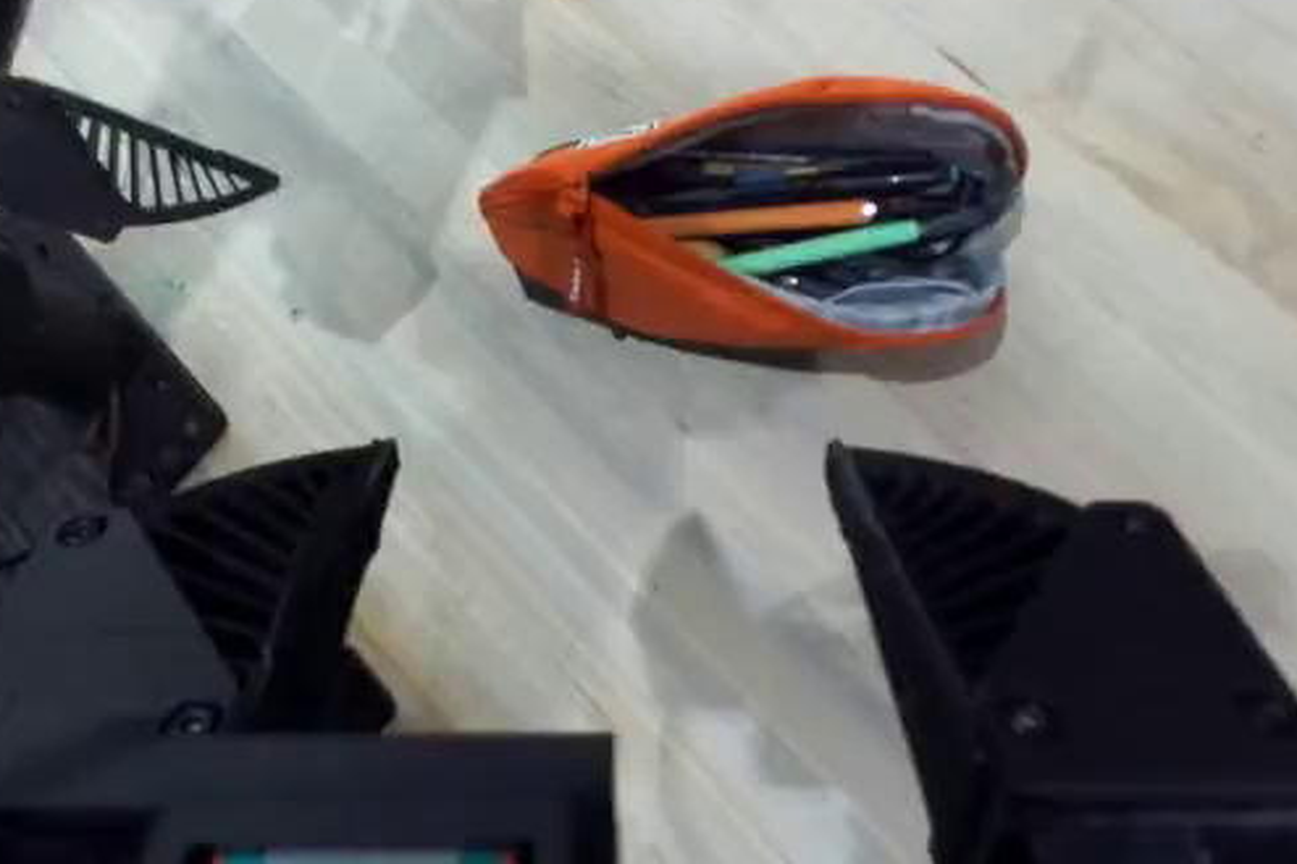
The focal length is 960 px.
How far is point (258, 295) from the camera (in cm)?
52.5
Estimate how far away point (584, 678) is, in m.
0.457
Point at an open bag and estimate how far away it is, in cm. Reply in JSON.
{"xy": [668, 250], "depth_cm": 37.8}
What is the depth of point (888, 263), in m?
0.409
